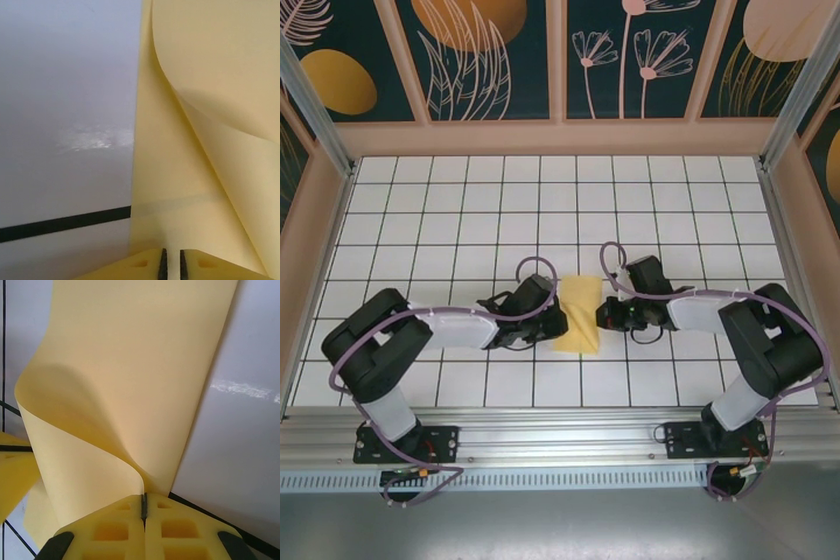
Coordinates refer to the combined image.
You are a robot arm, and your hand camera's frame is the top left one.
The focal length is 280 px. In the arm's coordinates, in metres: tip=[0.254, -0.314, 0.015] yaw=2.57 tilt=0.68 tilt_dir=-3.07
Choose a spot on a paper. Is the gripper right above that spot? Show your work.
Paper: pixel (228, 94)
Where the gripper would land: (165, 256)
Offset right in the picture ≈ 0.028 m
Offset up in the picture ≈ 0.058 m
Picture right, in the arm's axes = (cos(yaw), sin(yaw)) = (cos(2.57), sin(2.57)) = (-0.841, 0.541)
Picture up, in the arm's axes = (-sin(yaw), cos(yaw)) = (-0.541, -0.841)
Move = offset right × picture right + offset up × picture up = 0.028 × (-0.841, 0.541) + 0.058 × (-0.541, -0.841) = (-0.055, -0.034) m
Target = tip + move = (0.254, -0.314) + (-0.055, -0.034) = (0.199, -0.348) m
Length of the move = √((-0.055)² + (-0.034)²) = 0.065 m
Lined up (within 0.02 m)? 0.065 ≥ 0.02, so no
